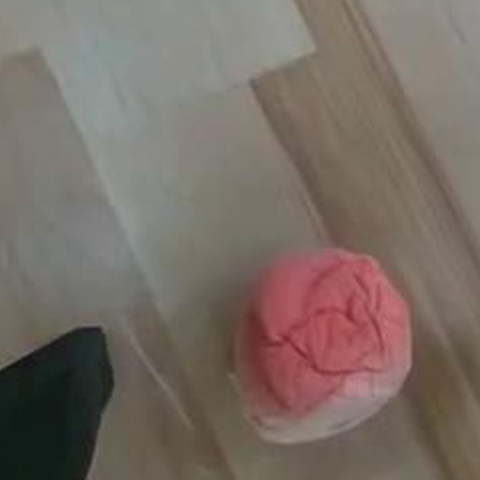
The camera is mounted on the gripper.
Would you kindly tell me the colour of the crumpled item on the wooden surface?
Pinkish red, paler near the bottom

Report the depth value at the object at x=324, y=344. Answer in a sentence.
From the lens, the object at x=324, y=344 is about 0.096 m away.

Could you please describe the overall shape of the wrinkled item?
Roughly round

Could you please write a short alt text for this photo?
A wrinkled, rounded object rests on a wooden surface, with a dark gripper tip at the lower left.

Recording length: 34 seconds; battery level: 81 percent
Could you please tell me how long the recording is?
The recording is 34 seconds long.

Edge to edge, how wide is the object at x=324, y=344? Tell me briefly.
The width of the object at x=324, y=344 is 0.028 m.

